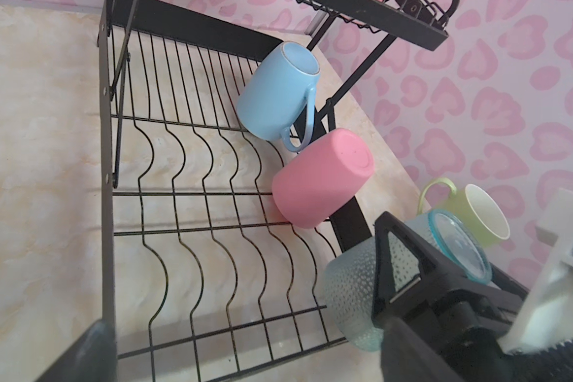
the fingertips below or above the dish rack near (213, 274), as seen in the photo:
Below.
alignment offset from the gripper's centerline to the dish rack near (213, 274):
Left by 32mm and down by 158mm.
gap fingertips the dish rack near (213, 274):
236mm.
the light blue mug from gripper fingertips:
332mm.
